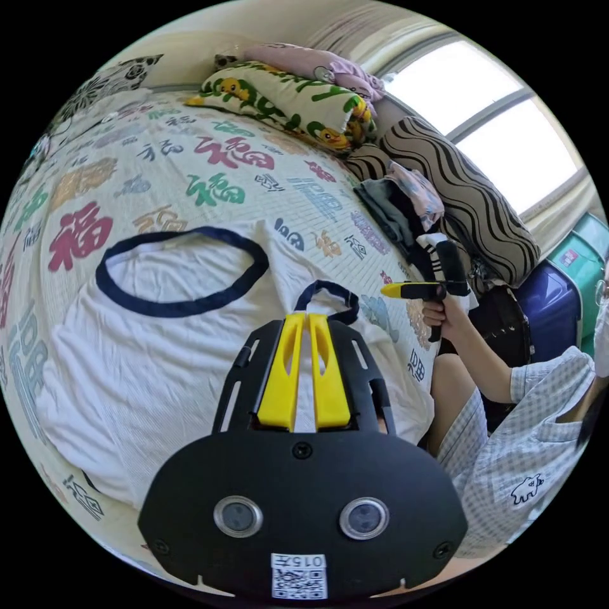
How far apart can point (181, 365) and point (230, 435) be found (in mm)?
192

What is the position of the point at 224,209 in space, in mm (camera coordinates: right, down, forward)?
(-163, -199, 294)

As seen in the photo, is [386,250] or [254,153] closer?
[254,153]

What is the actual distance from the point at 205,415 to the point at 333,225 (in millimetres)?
512

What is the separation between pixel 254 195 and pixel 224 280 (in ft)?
0.787

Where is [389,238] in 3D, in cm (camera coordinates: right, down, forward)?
(35.9, -31.6, 69.3)

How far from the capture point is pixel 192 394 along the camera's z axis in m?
0.180

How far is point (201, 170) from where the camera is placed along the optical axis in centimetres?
29.8

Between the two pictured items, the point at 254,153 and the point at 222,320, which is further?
the point at 254,153

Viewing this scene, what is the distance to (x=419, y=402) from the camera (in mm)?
388

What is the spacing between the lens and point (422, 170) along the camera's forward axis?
2.336ft

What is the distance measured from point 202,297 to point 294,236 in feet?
0.755

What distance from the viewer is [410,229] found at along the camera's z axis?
0.677 meters

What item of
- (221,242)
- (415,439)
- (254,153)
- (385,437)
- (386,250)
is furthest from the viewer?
(386,250)

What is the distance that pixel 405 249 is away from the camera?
0.718 metres

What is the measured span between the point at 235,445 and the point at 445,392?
709mm

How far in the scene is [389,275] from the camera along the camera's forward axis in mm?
537

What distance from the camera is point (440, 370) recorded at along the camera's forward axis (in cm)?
52.5

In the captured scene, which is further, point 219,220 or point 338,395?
point 219,220

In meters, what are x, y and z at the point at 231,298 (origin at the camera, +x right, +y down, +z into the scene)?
(-0.112, -0.018, 0.251)

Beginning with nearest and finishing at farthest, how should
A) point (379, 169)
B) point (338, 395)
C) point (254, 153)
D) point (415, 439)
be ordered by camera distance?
point (338, 395)
point (415, 439)
point (254, 153)
point (379, 169)

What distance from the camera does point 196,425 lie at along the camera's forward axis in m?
0.167

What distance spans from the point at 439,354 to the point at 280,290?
2.288ft
